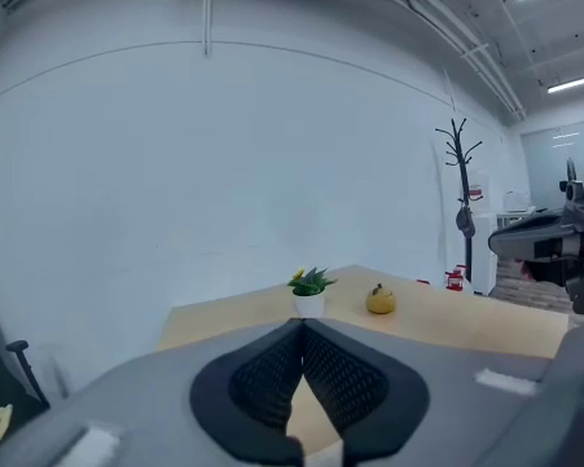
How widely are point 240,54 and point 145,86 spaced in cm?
52.2

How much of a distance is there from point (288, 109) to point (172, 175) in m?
0.668

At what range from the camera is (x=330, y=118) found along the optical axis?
3.339ft

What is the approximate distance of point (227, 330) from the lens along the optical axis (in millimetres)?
591

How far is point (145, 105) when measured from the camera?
0.686 m

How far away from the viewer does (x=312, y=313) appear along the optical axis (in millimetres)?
581

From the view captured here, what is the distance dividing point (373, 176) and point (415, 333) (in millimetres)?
962

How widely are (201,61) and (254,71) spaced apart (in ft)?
0.944

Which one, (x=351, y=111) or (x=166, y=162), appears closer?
(x=166, y=162)

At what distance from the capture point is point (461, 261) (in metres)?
1.638

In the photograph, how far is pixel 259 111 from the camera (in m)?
0.877

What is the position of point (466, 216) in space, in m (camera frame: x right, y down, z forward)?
(1.368, -0.120, 1.217)

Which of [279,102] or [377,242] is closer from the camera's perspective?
[279,102]

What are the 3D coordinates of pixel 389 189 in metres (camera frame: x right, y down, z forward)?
(0.642, -0.289, 1.189)

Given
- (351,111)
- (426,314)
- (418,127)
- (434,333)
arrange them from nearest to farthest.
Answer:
(434,333)
(426,314)
(351,111)
(418,127)

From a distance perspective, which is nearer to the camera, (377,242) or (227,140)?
(227,140)

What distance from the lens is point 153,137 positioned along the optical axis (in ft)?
2.358

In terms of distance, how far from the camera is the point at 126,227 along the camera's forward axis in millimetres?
706

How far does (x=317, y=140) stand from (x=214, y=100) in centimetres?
57.4

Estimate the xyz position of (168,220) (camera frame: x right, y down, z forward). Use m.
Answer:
(-0.537, -0.053, 0.774)

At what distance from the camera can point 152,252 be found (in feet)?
2.476

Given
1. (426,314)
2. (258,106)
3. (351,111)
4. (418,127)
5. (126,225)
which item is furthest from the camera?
(418,127)

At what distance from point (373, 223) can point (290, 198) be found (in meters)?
0.560
